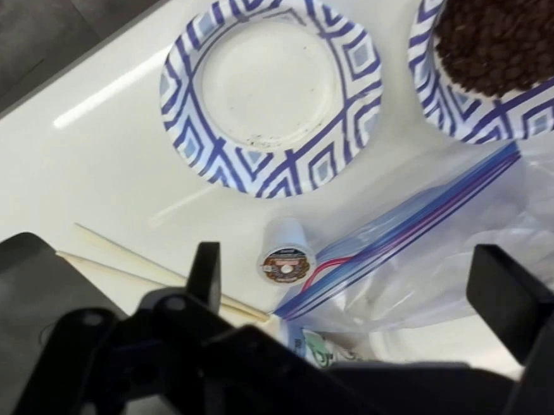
further back: the sink at (x=19, y=289) or the surface at (x=154, y=133) ... The sink at (x=19, y=289)
depth at the surface at (x=446, y=315) ... 43 centimetres
more distant: the surface at (x=97, y=34) or the surface at (x=201, y=295) ... The surface at (x=97, y=34)
straight-line distance the sink at (x=19, y=289) to the surface at (x=401, y=332) ... 56 centimetres
farther from viewpoint the surface at (x=152, y=241) vs the surface at (x=520, y=98) ... The surface at (x=152, y=241)
the surface at (x=401, y=332) observed depth ... 50 centimetres
the surface at (x=97, y=34) to the surface at (x=446, y=315) dist ... 105 centimetres
